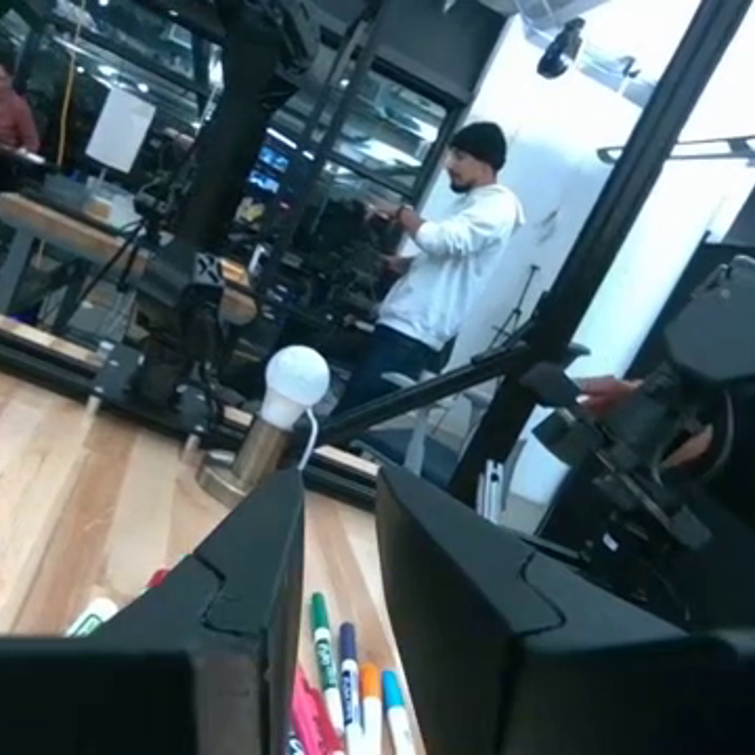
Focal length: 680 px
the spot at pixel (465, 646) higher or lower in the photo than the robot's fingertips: lower
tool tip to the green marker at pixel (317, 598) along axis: 32.1 cm
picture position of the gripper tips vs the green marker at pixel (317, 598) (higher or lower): higher
